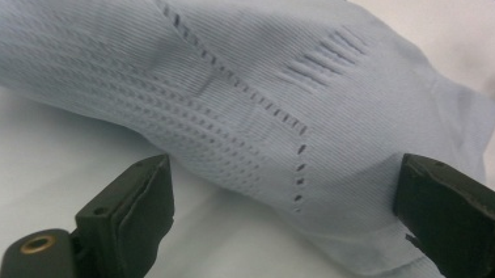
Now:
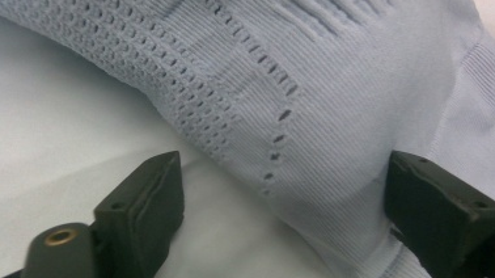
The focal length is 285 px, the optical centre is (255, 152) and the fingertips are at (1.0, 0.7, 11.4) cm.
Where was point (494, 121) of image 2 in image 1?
[463, 138]
